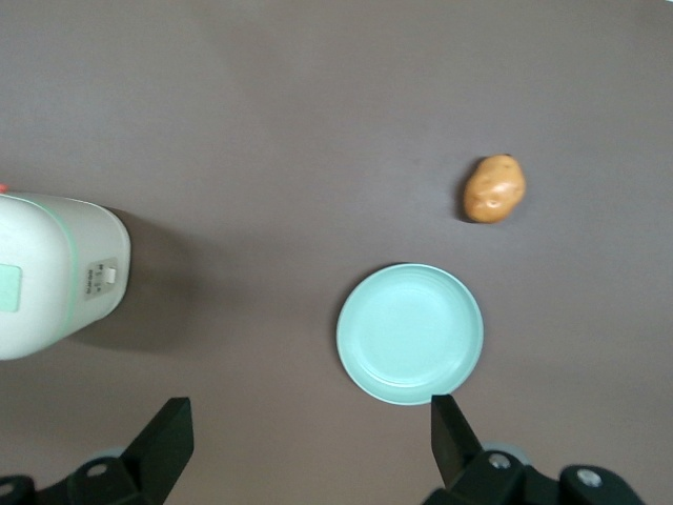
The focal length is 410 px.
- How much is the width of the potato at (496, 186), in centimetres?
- 6.7 centimetres.
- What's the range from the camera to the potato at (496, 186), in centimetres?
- 50.2 centimetres.
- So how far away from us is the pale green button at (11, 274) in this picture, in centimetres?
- 36.9 centimetres.
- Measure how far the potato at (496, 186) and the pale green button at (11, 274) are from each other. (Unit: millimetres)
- 524 millimetres.
